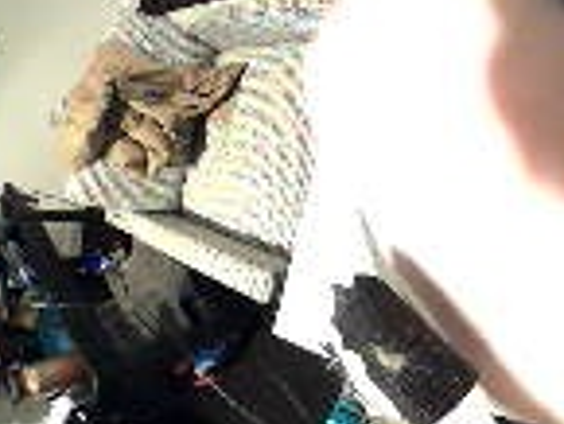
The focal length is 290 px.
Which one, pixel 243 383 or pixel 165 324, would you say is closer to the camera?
pixel 165 324

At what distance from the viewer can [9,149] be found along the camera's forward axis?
1474mm

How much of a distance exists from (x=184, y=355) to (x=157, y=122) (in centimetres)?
69.2

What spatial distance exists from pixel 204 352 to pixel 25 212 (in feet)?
2.87

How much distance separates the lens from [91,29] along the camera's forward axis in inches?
66.79

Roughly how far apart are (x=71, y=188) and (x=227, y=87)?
22.81 inches

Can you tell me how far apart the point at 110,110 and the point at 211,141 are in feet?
1.12

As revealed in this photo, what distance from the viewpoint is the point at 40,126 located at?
63.91 inches

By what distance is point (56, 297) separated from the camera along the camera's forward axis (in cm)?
64.3

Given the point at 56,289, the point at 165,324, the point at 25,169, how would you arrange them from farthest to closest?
the point at 25,169
the point at 165,324
the point at 56,289

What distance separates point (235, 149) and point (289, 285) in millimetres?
573

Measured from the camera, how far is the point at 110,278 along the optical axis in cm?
129.8

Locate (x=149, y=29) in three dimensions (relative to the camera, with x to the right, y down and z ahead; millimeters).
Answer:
(-402, -576, 760)

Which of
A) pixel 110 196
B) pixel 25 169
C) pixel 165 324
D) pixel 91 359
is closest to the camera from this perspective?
pixel 91 359

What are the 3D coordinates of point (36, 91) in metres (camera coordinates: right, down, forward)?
(-1.691, -0.850, 1.518)

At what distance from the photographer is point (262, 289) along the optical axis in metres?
0.63

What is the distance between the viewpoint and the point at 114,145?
74.7cm

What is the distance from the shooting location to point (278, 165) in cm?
81.8

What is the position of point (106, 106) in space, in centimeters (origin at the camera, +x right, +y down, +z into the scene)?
(-45.4, -27.8, 65.8)

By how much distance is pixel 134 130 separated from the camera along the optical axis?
75.1 centimetres

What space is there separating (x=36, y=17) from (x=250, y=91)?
6.215 ft

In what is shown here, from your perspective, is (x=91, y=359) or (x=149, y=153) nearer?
(x=91, y=359)

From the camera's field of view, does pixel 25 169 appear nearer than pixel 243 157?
No
